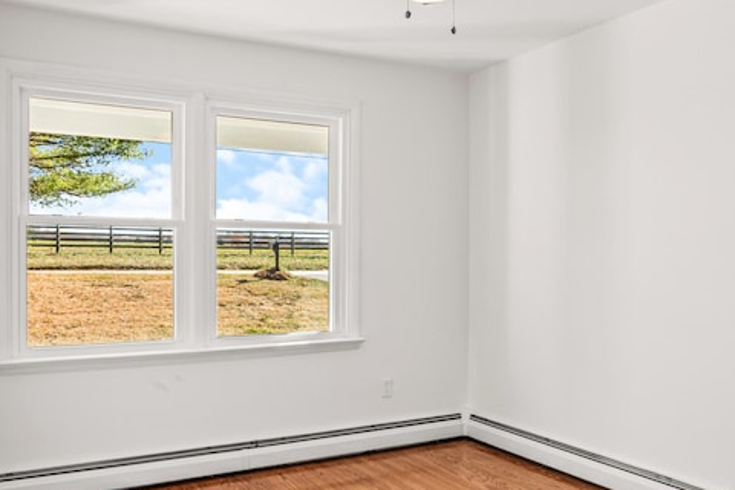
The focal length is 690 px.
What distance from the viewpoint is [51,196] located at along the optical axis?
3564 millimetres

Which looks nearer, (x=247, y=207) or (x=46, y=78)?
(x=46, y=78)

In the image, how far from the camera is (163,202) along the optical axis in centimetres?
383

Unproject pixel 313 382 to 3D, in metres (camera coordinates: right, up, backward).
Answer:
(-0.33, -0.83, -4.17)

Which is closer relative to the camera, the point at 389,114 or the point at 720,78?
the point at 720,78

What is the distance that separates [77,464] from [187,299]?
101 cm

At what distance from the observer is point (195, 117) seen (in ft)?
12.6

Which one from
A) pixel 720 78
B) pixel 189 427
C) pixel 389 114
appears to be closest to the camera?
pixel 720 78

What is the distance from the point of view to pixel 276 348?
4049 millimetres

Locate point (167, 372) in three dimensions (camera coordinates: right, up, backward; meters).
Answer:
(-1.09, -0.70, -3.74)

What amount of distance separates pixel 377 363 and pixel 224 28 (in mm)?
2213

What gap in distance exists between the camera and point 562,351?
401cm

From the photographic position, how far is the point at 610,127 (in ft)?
12.2

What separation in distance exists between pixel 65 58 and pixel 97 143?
0.45m

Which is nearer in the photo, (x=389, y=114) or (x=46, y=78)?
(x=46, y=78)

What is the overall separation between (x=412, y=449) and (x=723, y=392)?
75.0 inches

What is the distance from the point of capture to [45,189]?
355 centimetres

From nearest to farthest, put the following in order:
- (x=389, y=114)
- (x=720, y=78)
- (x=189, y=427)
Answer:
(x=720, y=78)
(x=189, y=427)
(x=389, y=114)

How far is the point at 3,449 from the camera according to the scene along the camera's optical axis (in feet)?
10.9

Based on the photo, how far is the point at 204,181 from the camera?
12.7 feet

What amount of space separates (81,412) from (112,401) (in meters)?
0.16

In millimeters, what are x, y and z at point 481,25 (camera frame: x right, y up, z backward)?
(611, 1179, -3744)

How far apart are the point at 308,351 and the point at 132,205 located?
1.33 m
